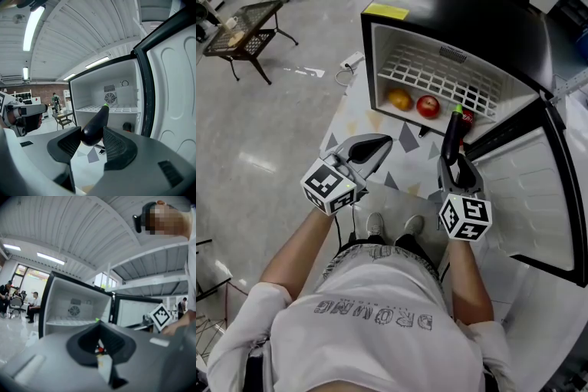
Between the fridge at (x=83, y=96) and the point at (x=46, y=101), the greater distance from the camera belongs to the point at (x=46, y=101).
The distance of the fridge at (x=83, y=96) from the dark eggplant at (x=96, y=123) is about 35 centimeters.
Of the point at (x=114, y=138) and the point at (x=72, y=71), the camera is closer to the point at (x=114, y=138).
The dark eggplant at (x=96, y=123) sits 11 centimeters from the camera.
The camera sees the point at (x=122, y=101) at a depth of 41 centimeters.
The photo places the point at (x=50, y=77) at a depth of 309 centimeters.
